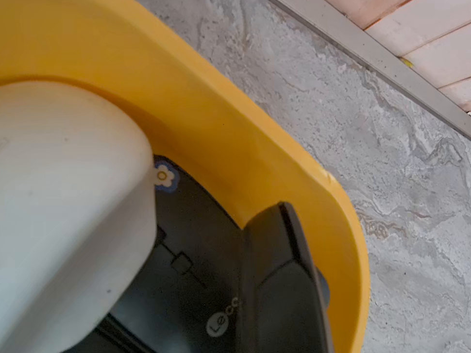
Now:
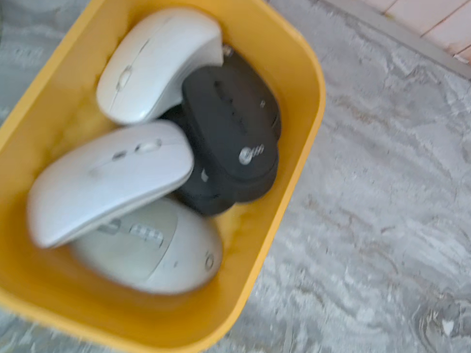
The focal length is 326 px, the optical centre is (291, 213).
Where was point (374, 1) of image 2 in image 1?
[393, 40]
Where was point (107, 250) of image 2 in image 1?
out of view
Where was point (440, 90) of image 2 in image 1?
[461, 169]
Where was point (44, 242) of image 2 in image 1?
out of view
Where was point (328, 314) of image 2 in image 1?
out of view
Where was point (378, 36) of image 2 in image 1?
[400, 98]
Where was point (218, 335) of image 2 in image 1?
out of view
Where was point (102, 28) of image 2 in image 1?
out of view
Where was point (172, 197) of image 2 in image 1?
out of view
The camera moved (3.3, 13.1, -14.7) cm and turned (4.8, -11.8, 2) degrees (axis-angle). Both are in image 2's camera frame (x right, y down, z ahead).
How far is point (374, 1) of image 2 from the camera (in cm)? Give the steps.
Match in image 1: (393, 40)
Lens distortion: small, but non-square pixels can throw off triangulation
Estimated depth: about 40.5 cm
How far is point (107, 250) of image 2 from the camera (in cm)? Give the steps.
Match in image 1: out of view, so can't triangulate
Estimated depth: about 21.5 cm
